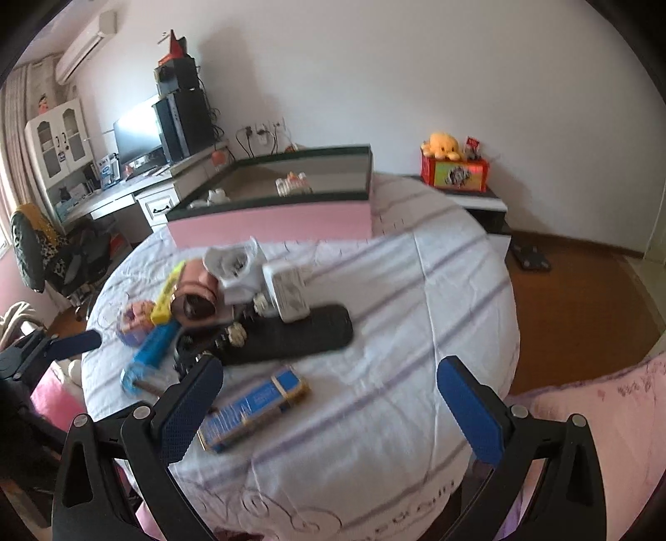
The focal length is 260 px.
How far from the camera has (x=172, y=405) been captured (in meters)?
0.07

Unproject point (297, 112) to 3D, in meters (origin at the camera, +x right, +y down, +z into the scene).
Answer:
(-0.158, -0.921, 1.139)

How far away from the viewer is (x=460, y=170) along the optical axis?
1020 millimetres

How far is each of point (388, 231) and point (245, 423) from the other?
24.3 centimetres

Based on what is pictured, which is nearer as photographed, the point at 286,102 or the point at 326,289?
the point at 326,289

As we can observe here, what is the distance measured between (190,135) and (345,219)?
48.48 inches

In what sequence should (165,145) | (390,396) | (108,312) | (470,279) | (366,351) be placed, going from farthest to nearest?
(165,145)
(108,312)
(470,279)
(366,351)
(390,396)

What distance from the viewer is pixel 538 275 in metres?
1.12

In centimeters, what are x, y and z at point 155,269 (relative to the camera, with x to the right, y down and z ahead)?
(-24.1, -2.2, 30.1)

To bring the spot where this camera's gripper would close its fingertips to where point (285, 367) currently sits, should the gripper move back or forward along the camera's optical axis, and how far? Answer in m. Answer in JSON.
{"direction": "forward", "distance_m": 0.045}

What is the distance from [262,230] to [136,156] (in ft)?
5.54

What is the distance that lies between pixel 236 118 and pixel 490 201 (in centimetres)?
142.0

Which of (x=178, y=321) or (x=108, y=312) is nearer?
(x=178, y=321)

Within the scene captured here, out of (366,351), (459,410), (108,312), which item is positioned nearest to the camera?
(459,410)

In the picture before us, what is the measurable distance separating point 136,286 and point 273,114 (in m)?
1.28

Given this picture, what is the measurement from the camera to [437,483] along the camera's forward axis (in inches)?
4.00

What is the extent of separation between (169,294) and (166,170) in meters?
1.02

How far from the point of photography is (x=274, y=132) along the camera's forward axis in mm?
1224

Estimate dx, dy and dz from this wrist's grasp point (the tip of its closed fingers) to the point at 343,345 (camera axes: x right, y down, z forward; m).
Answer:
(0.010, 0.006, 0.049)

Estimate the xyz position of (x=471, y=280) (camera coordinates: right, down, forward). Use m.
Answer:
(0.132, -0.004, 0.210)

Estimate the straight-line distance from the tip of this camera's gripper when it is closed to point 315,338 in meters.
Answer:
0.05

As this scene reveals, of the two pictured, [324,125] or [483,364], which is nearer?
[483,364]

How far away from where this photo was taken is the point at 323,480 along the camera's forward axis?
4.41 inches

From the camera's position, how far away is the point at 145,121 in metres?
1.03

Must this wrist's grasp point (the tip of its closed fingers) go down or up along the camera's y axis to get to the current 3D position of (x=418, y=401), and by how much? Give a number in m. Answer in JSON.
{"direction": "down", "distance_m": 0.036}

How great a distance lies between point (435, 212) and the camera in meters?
0.31

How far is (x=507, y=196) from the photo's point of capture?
4.023ft
